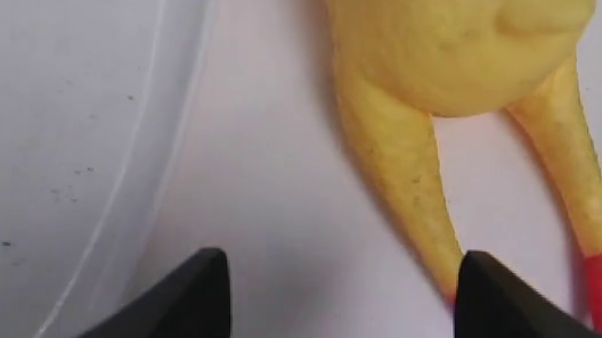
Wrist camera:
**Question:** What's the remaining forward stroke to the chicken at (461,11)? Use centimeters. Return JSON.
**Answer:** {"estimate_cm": 3.7}

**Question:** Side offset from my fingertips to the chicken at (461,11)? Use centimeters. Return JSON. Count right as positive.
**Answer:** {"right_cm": 2.8}

